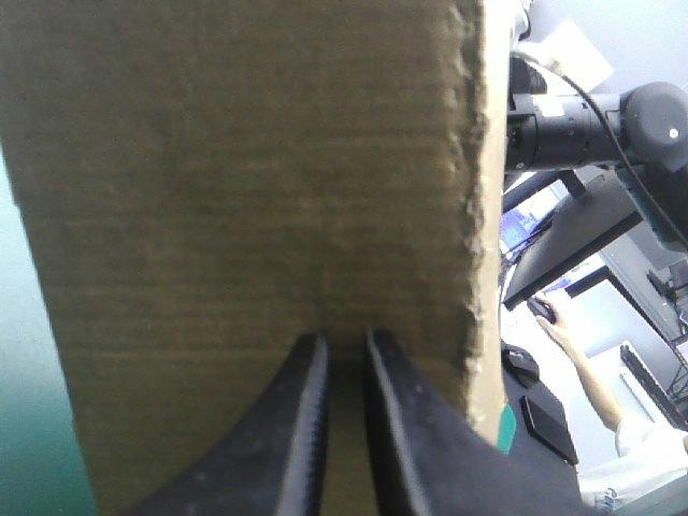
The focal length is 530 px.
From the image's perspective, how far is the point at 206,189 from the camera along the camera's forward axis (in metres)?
0.113

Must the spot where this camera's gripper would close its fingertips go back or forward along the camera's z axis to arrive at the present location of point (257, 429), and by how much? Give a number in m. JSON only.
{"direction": "back", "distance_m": 0.041}

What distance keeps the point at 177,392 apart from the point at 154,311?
2.1 cm

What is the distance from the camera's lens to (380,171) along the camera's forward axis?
0.355 ft

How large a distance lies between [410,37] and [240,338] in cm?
7.4

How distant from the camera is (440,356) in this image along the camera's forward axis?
0.118m

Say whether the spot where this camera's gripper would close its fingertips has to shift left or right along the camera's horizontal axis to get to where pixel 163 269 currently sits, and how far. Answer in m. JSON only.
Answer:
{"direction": "left", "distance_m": 0.041}

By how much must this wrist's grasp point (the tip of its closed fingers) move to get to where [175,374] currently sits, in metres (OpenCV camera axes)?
(-0.040, 0.002, 0.007)

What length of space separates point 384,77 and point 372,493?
3.78 inches

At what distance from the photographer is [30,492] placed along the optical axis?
0.323m

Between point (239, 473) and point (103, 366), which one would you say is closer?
point (239, 473)

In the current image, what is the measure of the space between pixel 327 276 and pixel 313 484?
1.68 inches

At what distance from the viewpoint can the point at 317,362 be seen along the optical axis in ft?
0.328

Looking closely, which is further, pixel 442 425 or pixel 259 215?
pixel 259 215

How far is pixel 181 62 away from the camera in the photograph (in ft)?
0.349

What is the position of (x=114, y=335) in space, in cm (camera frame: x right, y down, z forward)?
(-5.3, 2.5, 12.6)

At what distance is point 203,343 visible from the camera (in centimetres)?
12.4

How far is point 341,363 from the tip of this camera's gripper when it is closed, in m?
0.002

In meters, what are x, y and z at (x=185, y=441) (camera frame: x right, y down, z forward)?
(-0.038, 0.052, 0.131)

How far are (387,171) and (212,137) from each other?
37 mm

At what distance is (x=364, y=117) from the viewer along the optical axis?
0.105 metres

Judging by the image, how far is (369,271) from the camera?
0.375ft

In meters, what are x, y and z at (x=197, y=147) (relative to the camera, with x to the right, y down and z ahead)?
(-0.030, -0.017, 0.111)
